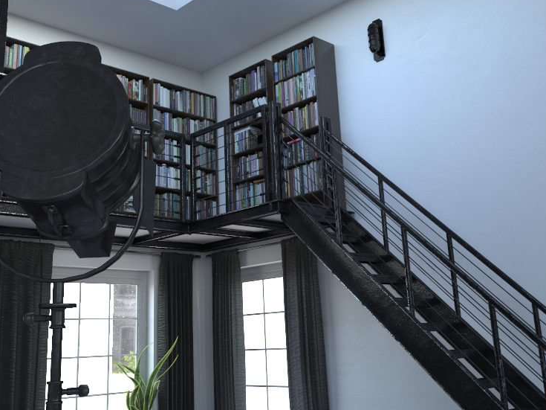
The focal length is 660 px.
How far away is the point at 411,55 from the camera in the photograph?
552 centimetres

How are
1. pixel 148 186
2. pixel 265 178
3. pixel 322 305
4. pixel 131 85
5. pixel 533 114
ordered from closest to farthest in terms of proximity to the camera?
1. pixel 148 186
2. pixel 533 114
3. pixel 265 178
4. pixel 322 305
5. pixel 131 85

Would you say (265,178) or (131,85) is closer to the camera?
(265,178)

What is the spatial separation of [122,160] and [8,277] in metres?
4.66

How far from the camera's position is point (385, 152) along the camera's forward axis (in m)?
5.61

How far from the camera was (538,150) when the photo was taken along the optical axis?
4662 millimetres

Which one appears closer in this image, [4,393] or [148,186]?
[148,186]

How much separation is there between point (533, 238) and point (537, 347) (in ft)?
2.54

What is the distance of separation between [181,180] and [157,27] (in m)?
1.65

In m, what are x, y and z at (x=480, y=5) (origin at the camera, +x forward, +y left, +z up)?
(5.10, -1.63, 1.56)

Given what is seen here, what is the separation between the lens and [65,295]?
6150 mm

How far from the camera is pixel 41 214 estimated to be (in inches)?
52.0

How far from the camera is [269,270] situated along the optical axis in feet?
21.8

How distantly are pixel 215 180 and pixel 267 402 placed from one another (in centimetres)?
234

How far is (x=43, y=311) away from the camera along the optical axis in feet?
18.7

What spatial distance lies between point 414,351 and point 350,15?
325 cm

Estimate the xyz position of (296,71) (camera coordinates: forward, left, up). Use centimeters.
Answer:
(612, -22, 126)

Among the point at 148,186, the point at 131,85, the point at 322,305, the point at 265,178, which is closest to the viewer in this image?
the point at 148,186

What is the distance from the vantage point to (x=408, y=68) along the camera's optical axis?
5.54 m

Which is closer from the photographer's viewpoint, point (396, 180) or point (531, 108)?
point (531, 108)

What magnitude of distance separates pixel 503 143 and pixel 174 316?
359cm

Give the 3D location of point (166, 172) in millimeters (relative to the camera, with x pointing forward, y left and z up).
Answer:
(6696, 1093, 335)

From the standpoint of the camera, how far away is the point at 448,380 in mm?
4058
